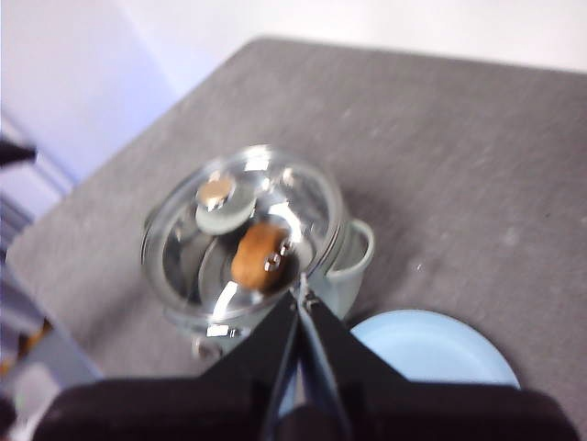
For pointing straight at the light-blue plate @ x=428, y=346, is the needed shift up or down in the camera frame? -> Down
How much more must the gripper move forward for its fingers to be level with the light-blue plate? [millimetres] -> About 253mm
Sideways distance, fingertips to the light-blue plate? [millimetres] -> Right: 139mm
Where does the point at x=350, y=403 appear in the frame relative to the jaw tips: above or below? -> Below
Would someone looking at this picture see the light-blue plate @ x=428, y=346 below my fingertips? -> Yes
